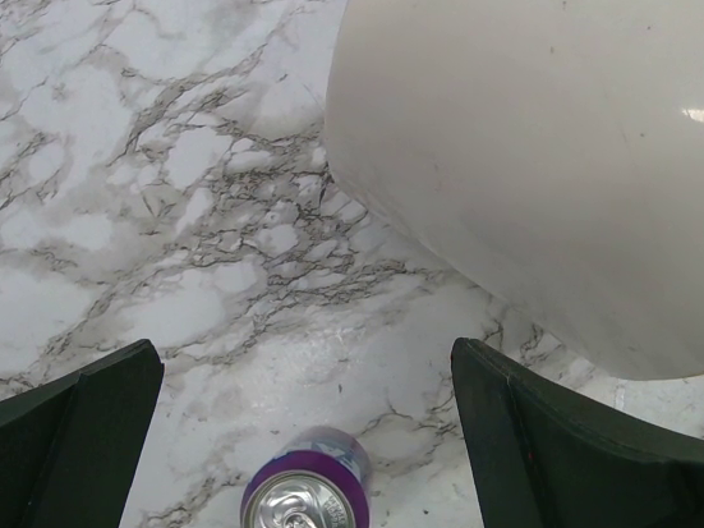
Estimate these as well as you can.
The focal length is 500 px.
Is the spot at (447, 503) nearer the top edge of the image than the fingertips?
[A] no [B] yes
A
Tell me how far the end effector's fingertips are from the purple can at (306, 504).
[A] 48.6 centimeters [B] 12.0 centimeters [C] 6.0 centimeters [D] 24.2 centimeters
B
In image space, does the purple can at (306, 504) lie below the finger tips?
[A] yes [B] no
A
